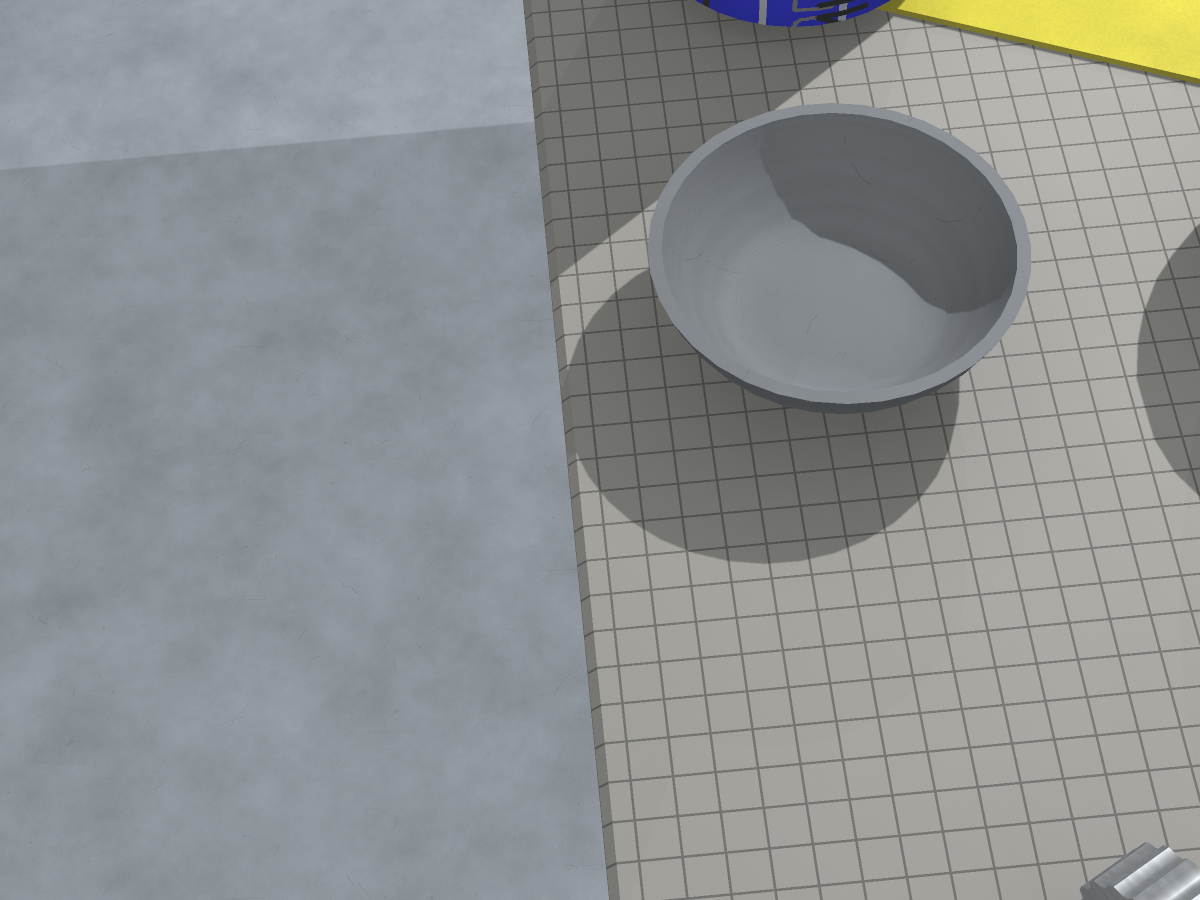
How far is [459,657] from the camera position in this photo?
1.337 metres

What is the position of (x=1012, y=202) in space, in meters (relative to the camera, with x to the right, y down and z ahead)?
(0.090, -0.054, 0.448)

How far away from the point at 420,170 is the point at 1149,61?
1103 mm

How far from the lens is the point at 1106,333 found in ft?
1.513

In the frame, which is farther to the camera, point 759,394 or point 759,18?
point 759,18

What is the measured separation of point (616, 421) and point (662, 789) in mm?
88

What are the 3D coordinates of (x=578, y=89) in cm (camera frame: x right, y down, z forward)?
(-0.5, -8.9, 50.7)

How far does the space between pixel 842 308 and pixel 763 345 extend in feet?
0.068

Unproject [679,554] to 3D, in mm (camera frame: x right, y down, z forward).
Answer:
(17, 22, 434)

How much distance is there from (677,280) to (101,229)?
3.839 ft

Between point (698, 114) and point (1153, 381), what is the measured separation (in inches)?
5.05

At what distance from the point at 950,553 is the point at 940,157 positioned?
92 mm

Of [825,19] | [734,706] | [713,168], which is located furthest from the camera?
[825,19]

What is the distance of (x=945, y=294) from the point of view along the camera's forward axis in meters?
0.460

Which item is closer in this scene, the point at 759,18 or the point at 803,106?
the point at 803,106

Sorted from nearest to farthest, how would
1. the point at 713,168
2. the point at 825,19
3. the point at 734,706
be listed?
the point at 734,706 → the point at 713,168 → the point at 825,19

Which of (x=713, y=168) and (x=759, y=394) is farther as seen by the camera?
(x=713, y=168)

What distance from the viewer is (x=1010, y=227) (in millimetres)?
445

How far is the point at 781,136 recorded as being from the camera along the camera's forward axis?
0.466 metres

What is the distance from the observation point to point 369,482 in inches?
55.64

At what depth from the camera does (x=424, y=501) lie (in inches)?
55.25

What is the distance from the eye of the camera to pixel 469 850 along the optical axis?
1265 millimetres

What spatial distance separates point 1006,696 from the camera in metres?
0.413
